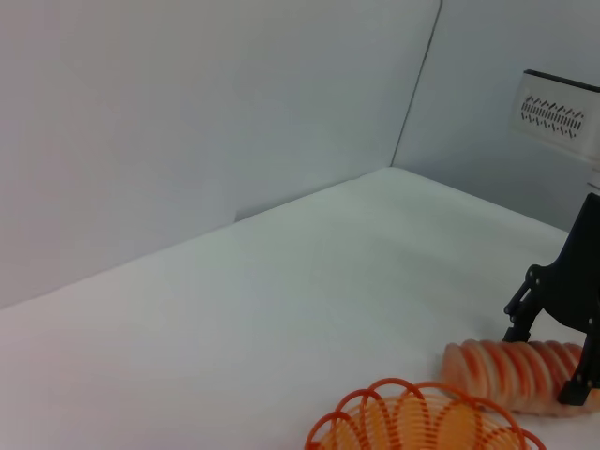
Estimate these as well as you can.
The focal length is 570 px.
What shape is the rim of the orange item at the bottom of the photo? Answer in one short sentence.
Its rim is curved, with a row of looping arches.
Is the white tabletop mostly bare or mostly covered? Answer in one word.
Bare
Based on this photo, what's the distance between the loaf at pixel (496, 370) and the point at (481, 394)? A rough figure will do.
0.02 m
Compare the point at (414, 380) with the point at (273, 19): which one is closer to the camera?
the point at (414, 380)
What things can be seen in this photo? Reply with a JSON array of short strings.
["white table", "pale walls", "orange basket", "ridged orange-brown object", "black gripper", "white vented object"]
